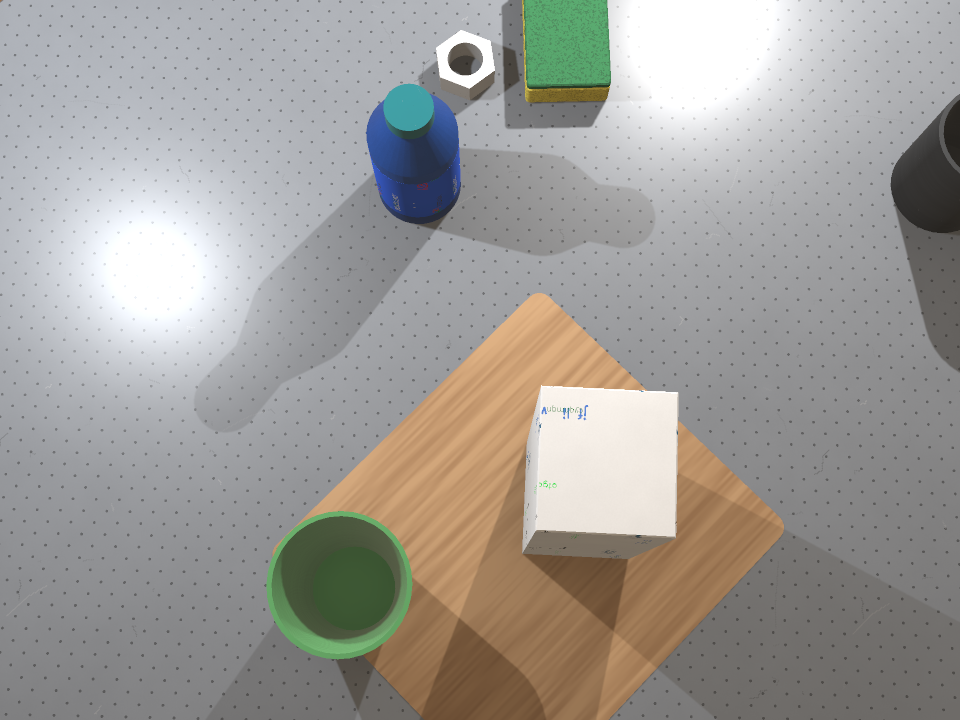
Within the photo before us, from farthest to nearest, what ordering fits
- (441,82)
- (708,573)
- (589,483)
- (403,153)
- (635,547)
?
(441,82) → (708,573) → (403,153) → (635,547) → (589,483)

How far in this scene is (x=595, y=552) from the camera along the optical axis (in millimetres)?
767

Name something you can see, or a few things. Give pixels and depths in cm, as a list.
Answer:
- nut (465, 48): 88.3 cm
- bottle (415, 154): 76.4 cm

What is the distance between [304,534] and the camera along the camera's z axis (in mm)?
748

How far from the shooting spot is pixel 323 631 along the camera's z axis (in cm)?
77.7

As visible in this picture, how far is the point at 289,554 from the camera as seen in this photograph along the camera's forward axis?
2.459 ft

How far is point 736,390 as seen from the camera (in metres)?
0.84

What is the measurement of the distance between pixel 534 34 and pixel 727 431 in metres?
0.30

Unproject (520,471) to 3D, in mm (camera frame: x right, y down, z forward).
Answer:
(27, 74, 832)

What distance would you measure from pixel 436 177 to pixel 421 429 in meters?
0.17

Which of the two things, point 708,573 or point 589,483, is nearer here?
point 589,483

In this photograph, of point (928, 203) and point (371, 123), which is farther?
point (928, 203)

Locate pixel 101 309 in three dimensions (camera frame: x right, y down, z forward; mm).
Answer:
(-259, -35, 856)

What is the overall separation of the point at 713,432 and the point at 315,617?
28.8cm

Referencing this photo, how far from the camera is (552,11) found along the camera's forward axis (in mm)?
869

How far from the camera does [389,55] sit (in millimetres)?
894

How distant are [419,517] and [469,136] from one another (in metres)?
0.27

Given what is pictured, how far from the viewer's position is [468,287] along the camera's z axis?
2.818 ft
